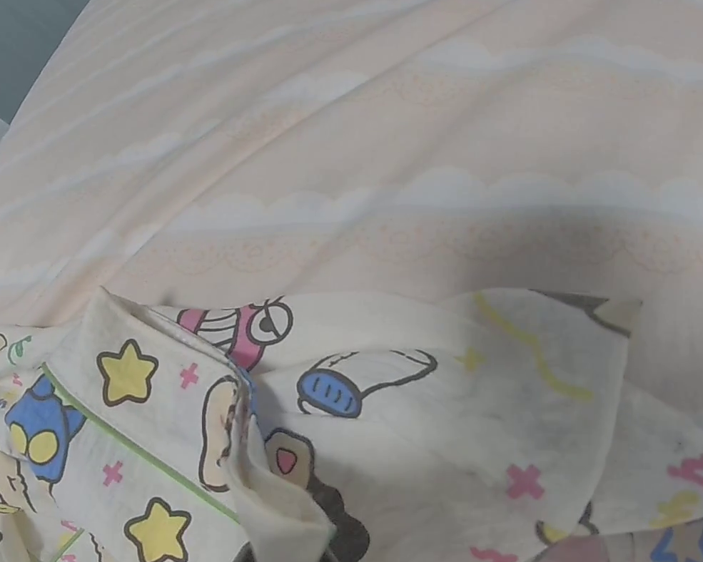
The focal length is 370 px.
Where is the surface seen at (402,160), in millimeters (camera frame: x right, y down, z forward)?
(20, -46, 142)

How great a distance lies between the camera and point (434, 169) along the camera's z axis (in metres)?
0.14

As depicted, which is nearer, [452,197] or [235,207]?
[452,197]

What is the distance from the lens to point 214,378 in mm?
106

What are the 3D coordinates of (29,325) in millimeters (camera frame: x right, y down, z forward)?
(-190, 20, 168)

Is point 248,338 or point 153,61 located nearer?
point 248,338

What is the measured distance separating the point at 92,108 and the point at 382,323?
323 mm

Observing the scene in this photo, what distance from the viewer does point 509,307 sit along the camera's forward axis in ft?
0.33

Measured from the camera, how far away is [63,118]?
0.945 feet

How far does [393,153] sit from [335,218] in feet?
0.11

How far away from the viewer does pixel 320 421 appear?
0.10 meters

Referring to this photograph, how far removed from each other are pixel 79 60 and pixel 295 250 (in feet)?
1.54

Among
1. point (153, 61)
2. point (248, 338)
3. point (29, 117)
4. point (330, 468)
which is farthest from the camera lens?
point (29, 117)

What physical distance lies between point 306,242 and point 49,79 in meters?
0.54

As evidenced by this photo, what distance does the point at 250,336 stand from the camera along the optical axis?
123 millimetres

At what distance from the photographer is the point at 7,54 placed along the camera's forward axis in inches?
41.83

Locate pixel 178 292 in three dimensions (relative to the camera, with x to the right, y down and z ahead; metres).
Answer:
(-0.073, 0.003, 0.146)

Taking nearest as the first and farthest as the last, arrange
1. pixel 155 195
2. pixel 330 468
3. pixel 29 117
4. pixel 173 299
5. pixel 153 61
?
pixel 330 468 < pixel 173 299 < pixel 155 195 < pixel 153 61 < pixel 29 117

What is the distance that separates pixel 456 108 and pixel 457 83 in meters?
0.01

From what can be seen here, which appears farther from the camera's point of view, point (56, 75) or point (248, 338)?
point (56, 75)

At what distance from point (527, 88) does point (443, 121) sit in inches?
1.55

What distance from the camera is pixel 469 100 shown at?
0.15 metres

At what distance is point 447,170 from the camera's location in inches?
5.33
